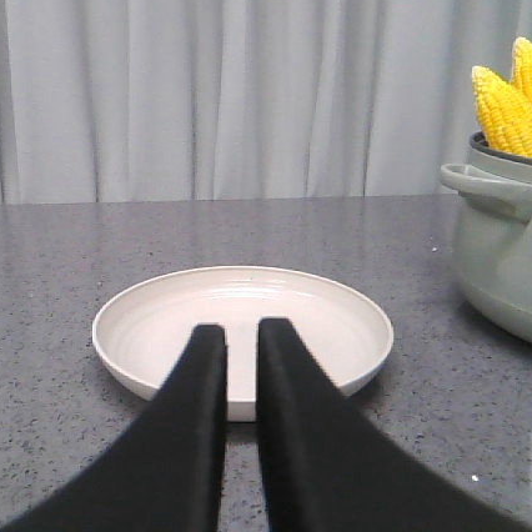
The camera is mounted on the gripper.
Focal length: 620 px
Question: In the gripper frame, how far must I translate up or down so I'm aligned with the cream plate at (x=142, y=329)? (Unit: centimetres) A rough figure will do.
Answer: down 17

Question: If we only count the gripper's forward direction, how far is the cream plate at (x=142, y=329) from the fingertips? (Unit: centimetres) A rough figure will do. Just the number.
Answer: 28

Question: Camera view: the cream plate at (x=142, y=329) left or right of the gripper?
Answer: left

